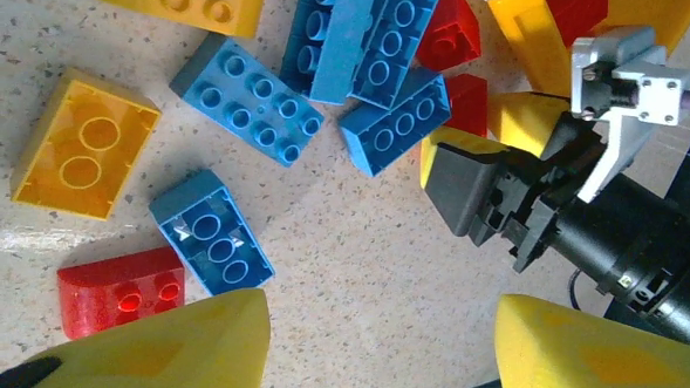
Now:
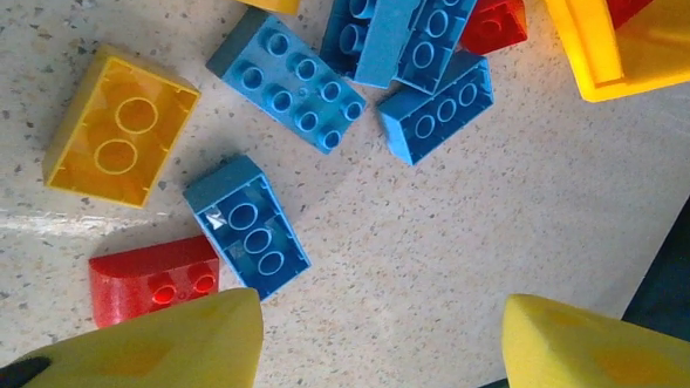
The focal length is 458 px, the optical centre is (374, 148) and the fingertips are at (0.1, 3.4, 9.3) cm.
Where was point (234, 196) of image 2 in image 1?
[198, 208]
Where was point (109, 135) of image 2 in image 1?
[74, 152]
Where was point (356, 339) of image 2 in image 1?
[327, 346]
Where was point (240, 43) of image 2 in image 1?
[200, 65]
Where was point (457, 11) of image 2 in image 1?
[410, 31]
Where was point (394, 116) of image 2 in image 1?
[353, 131]
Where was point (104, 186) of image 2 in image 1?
[70, 200]
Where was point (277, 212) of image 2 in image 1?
[239, 223]
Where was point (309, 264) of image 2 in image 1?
[274, 272]
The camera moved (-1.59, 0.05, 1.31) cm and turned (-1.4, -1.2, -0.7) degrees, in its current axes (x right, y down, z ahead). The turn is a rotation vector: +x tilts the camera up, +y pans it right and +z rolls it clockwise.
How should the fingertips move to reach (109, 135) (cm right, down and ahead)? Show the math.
Match in image 1: (74, 152)
Lens distortion: small, but the shift is too small to rely on once the turn is undone
Depth by eye ~ 15.1 cm
Right of the camera = (x - centre x) * depth / focal length = (109 - 374) * 15.1 / 458 = -8.7 cm
Down from the camera = (y - centre y) * depth / focal length = (135 - 148) * 15.1 / 458 = -0.4 cm
From the fingertips = (right, down, depth) - fingertips = (-8.7, -0.4, 15.1) - (0.1, 3.4, 9.3) = (-8.8, -3.8, 5.8) cm
If I closed now, would that point be between the fingertips? no
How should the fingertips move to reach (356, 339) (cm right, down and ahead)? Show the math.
Match in image 1: (327, 346)
Lens distortion: small
Corrected for the turn = (327, 346) rotated by (1.4, 1.2, 0.7) degrees = (335, 332)
Parallax in x = 335 - 356 = -21 px
Pixels from centre = 335 - 374 = -39 px
Depth = (focal length * move right - pixels from centre * move ahead) / parallax = (458 * (-1.59) - (-39) * 1.31) / (-21) = (-728.22 - (-51.09)) / (-21) = -677.13 / (-21) = 32.2 cm
Right of the camera = (x - centre x) * depth / focal length = (356 - 374) * 32.2 / 458 = -1.3 cm
Down from the camera = (y - centre y) * depth / focal length = (339 - 148) * 32.2 / 458 = 13.4 cm
From the fingertips = (right, down, depth) - fingertips = (-1.3, 13.4, 32.2) - (0.1, 3.4, 9.3) = (-1.4, 10.0, 22.9) cm
If I closed now, would that point be between the fingertips? no
